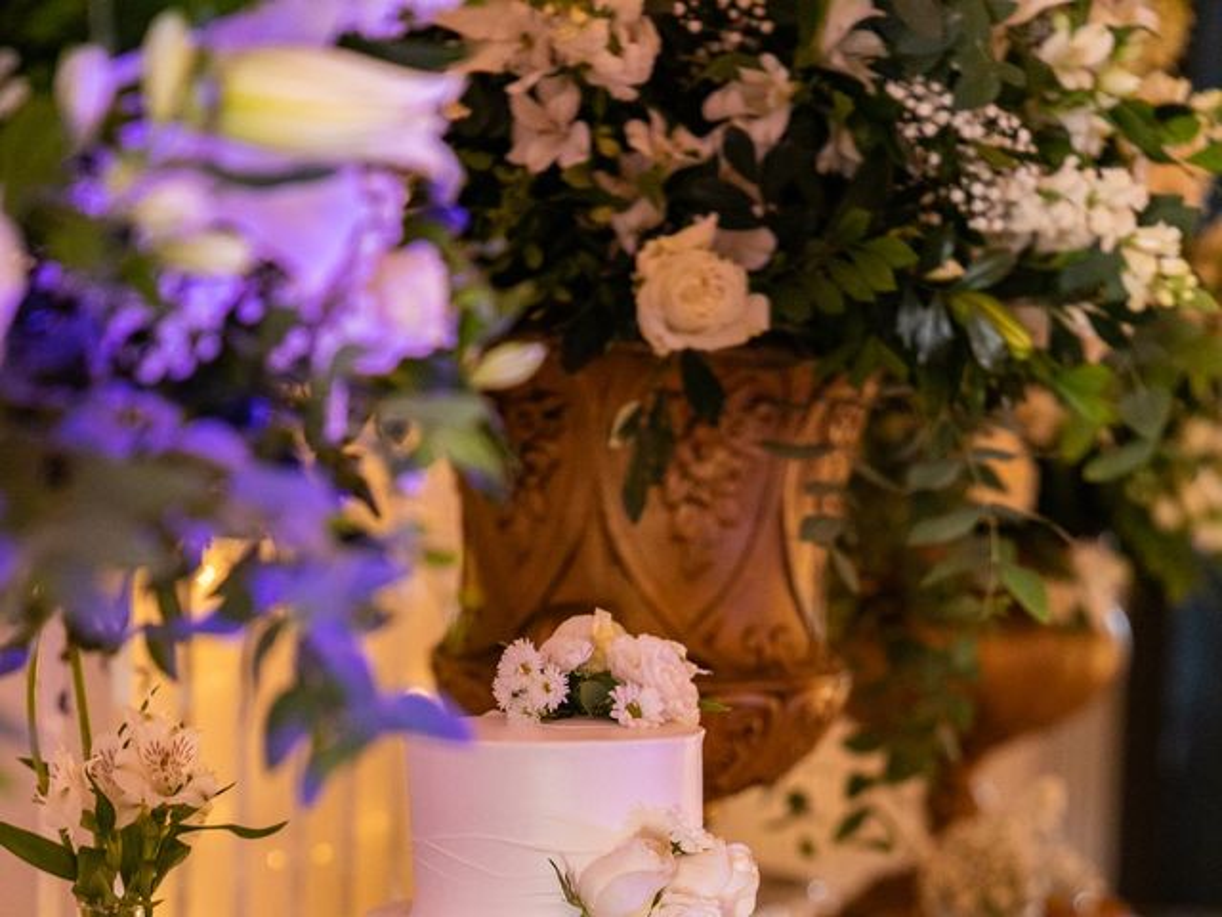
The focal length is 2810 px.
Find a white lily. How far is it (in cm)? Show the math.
Position in the image: (338, 109)
Opposite edges: (218, 85), (445, 130)
Span in pixels = sqrt((445 - 218)^2 + (130 - 85)^2) = 231 px
True span: about 9.1 cm
Depth = focal length * true span / span in pixels = 2810 * 9.1 / 231 = 110.7 cm
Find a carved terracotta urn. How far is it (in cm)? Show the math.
Position in the image: (676, 543)
Opposite edges: (501, 409), (844, 673)
Span in pixels = sqrt((844 - 501)^2 + (673 - 409)^2) = 433 px
True span: about 30.6 cm
Depth = focal length * true span / span in pixels = 2810 * 30.6 / 433 = 198.6 cm
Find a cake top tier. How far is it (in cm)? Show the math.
Position in the image: (568, 730)
Opposite edges: (472, 728), (699, 732)
Span in pixels = sqrt((699 - 472)^2 + (732 - 728)^2) = 227 px
True span: about 13.3 cm
Depth = focal length * true span / span in pixels = 2810 * 13.3 / 227 = 164.6 cm
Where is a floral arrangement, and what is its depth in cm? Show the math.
Position in the image: (598, 677)
Opposite edges: (497, 671), (694, 681)
Span in pixels = sqrt((694 - 497)^2 + (681 - 671)^2) = 197 px
True span: about 11.8 cm
Depth = focal length * true span / span in pixels = 2810 * 11.8 / 197 = 168.3 cm
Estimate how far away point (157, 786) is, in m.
1.604
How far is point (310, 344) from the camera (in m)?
1.228
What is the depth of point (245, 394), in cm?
123.8
